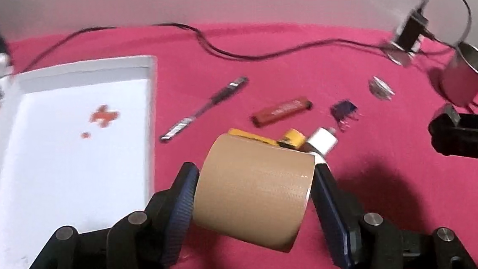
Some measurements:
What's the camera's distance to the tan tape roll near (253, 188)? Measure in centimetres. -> 11
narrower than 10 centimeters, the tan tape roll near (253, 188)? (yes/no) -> Yes
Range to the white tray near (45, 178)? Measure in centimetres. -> 24
